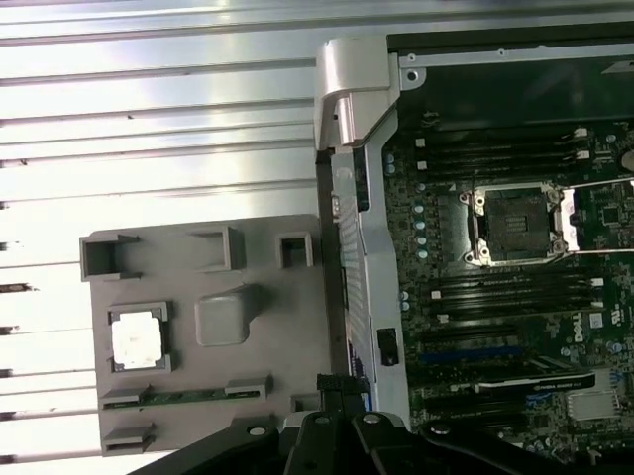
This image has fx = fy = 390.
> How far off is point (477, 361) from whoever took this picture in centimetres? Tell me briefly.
Roughly 33.1 cm.
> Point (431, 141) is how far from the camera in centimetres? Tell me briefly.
Approximately 36.1 cm.
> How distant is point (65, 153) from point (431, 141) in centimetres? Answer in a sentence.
I get 34.9 cm.
